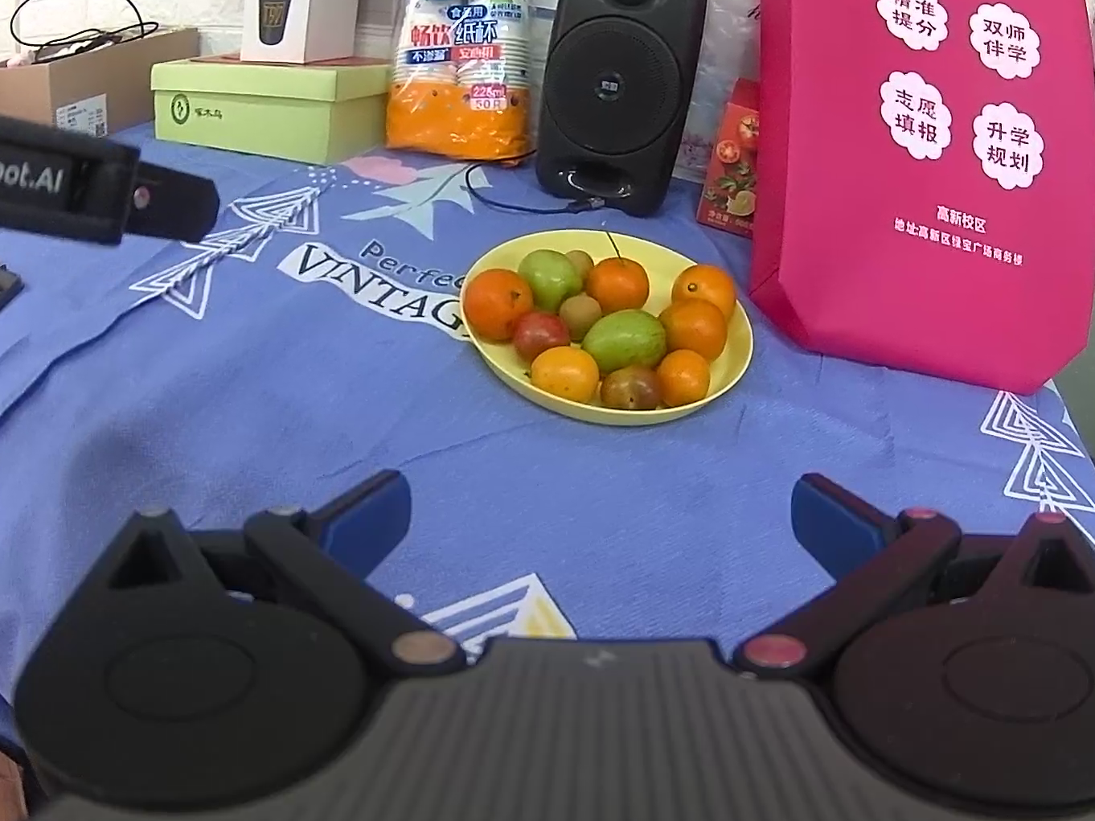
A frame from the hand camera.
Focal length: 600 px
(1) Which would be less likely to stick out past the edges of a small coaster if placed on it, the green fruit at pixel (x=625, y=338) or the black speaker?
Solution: the green fruit
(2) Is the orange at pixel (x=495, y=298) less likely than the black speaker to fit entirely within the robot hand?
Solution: no
